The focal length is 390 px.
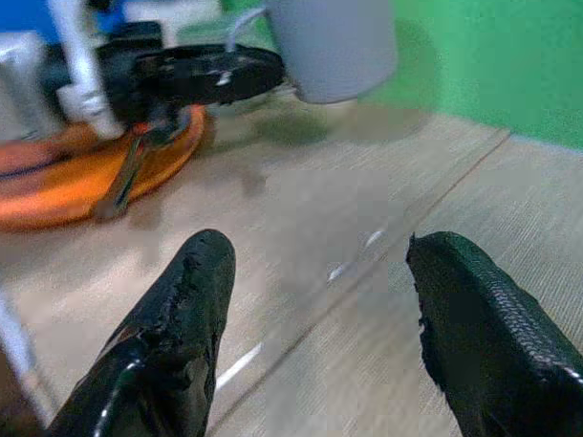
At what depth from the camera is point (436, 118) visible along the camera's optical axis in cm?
34.4

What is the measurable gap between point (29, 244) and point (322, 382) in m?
0.231

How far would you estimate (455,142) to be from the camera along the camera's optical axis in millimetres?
311

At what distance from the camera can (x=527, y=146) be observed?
297 millimetres

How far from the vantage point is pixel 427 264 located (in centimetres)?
9.2

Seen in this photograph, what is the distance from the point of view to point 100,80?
218 millimetres

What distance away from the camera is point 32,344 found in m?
0.208

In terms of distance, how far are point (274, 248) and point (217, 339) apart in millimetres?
161

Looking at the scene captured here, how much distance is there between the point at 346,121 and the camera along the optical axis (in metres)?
0.355

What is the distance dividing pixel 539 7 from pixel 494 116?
0.081 meters

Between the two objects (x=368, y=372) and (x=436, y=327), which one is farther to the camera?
(x=368, y=372)

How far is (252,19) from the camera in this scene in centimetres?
25.5

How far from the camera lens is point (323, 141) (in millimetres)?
335

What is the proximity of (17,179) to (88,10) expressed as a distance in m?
0.169

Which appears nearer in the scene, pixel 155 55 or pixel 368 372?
pixel 368 372

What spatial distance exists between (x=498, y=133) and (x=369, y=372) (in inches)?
9.40

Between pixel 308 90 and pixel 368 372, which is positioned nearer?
pixel 368 372

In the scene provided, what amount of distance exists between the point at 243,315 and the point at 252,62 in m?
0.156

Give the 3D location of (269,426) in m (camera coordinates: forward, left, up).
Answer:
(0.162, 0.009, -0.086)

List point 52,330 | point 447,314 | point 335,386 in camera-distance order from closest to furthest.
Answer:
point 447,314
point 335,386
point 52,330

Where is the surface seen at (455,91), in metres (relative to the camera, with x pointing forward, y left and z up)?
(0.320, -0.138, 0.107)

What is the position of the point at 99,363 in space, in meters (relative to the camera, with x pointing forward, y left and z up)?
(0.060, 0.029, -0.022)

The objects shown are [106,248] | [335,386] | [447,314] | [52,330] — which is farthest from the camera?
[106,248]
